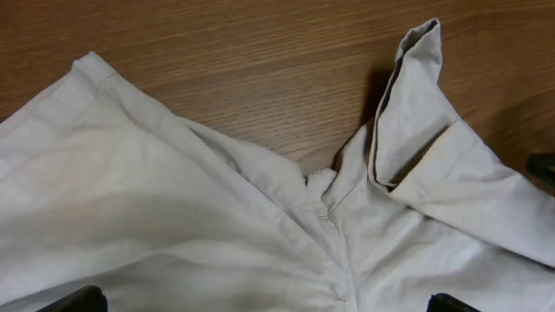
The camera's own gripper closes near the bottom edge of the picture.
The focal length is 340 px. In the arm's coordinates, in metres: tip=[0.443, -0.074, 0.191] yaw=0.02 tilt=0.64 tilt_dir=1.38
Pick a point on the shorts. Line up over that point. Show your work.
Shorts: pixel (247, 238)
Where the gripper would land: (233, 263)
Offset right in the image ~ 0.011 m
Offset up in the image ~ 0.021 m
Image right, in the arm's axes = (cos(yaw), sin(yaw)) = (cos(0.02), sin(0.02)) = (1.000, 0.020)
Image up, in the arm's axes = (-sin(yaw), cos(yaw)) = (-0.020, 1.000)
Move = offset right * image right + offset up * image up = 0.011 * (1.000, 0.020) + 0.021 * (-0.020, 1.000) = (0.011, 0.021) m
New position = tip + move = (0.443, -0.074) + (0.011, 0.021) = (0.454, -0.053) m
Length of the move = sqrt(0.011**2 + 0.021**2) = 0.024 m
Lined up before moving (within 0.02 m)? 0.024 >= 0.02, so no
